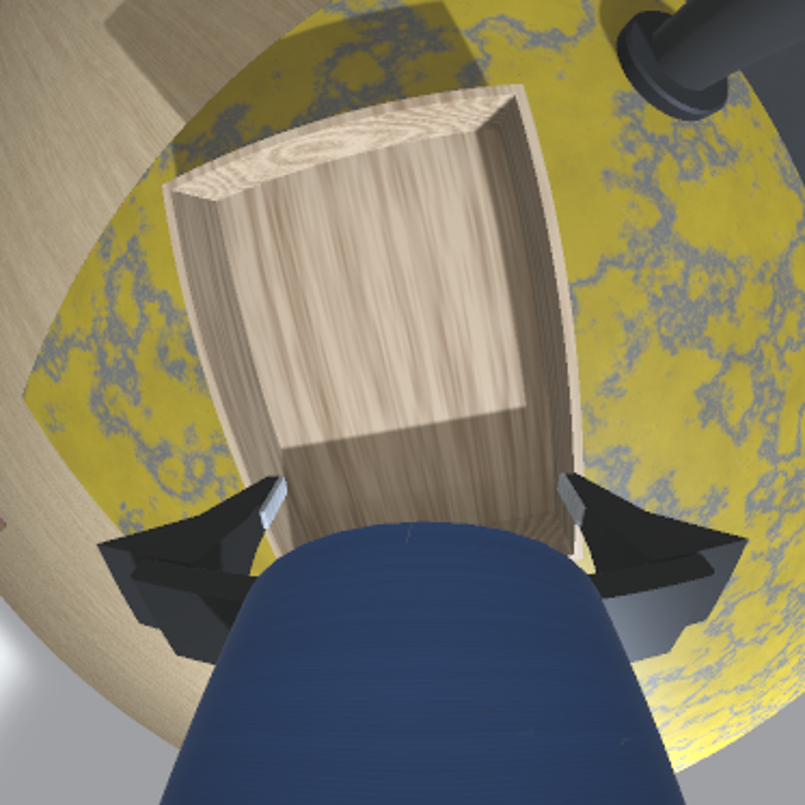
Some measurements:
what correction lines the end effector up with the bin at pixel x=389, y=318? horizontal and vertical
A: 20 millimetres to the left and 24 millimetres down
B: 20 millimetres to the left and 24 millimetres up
B
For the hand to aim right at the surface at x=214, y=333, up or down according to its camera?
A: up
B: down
A
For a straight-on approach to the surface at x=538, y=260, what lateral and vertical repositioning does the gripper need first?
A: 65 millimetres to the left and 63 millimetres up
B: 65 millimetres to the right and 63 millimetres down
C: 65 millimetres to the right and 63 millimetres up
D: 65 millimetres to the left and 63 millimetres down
C
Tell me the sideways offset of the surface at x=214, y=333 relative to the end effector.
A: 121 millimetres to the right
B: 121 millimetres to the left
B
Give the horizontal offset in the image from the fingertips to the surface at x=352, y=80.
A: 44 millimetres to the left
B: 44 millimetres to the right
A
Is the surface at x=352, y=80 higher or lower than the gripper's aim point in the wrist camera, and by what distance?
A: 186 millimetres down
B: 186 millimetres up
B
